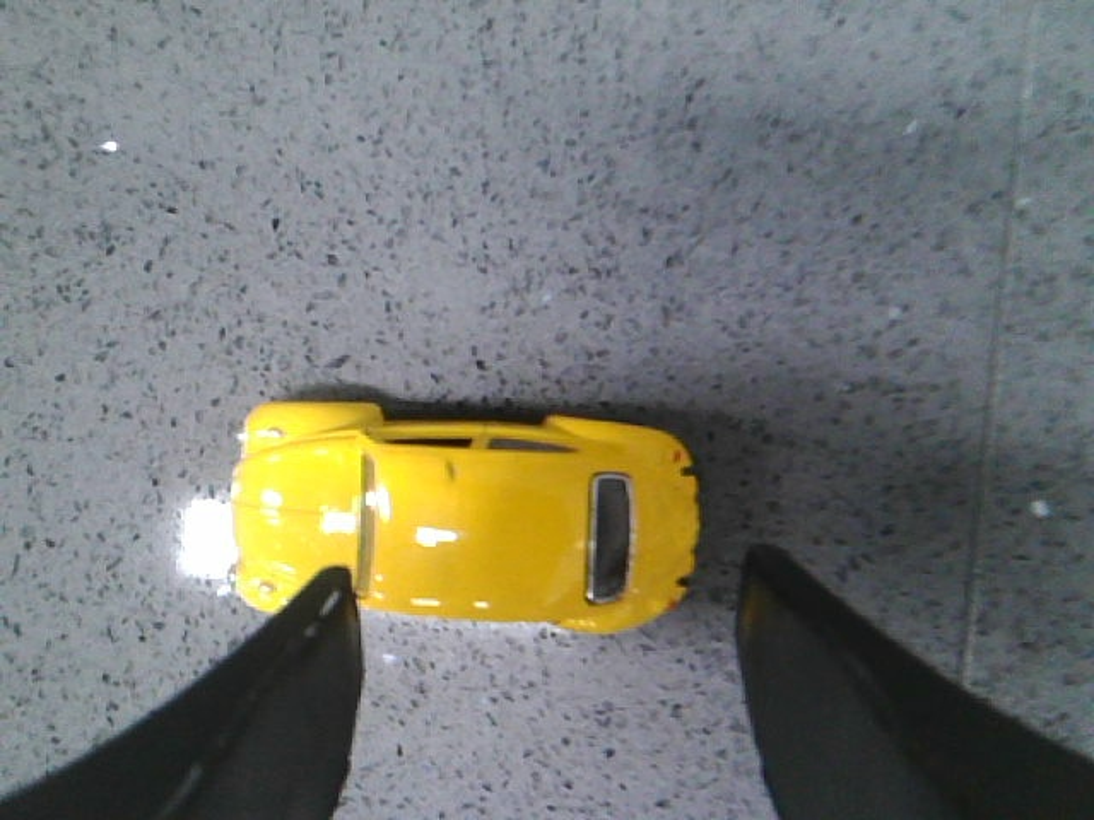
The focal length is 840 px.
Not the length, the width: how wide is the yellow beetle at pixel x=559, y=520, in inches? It measures about 1.5 in.
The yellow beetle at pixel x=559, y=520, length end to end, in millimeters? 99 mm end to end.
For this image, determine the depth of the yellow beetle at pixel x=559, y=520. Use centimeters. 16.8 cm.
